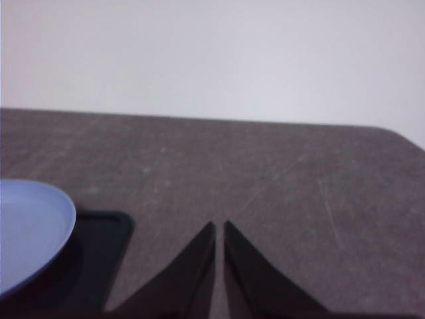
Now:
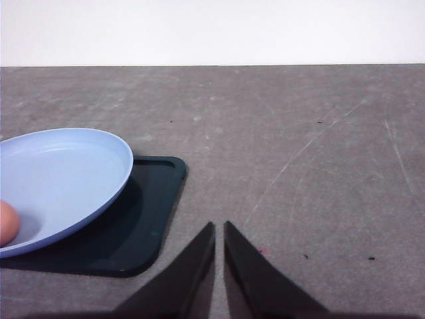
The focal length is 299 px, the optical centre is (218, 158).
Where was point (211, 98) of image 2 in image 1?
[162, 150]
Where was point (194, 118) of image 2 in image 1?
[144, 170]
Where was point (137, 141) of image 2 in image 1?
[82, 193]
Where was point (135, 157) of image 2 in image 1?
[79, 212]
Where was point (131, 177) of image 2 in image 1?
[73, 235]
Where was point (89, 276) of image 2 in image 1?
out of view
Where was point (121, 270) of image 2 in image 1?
out of view
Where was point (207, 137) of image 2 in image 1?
[156, 191]
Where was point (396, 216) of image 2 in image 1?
[326, 272]
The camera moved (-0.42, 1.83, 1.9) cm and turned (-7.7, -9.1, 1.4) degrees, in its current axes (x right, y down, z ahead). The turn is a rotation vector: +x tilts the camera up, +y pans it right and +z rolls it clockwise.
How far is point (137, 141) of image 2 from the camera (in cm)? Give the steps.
Match in image 1: (82, 193)
Lens distortion: small
Without the rotation = (82, 193) rotated by (7.7, 9.1, -1.4) degrees = (137, 154)
Disparity in y = 154 - 141 = 13 px
Pixels from centre = 154 - 158 = -4 px
Depth = (focal length * move down - pixels from centre * move ahead) / disparity = (299 * 1.83 - (-4) * 1.9) / 13 = (547.17 - (-7.6)) / 13 = 554.77 / 13 = 42.7 cm
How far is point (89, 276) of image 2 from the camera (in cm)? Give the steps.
Match in image 1: out of view, so can't triangulate
Depth by eye: about 24.3 cm
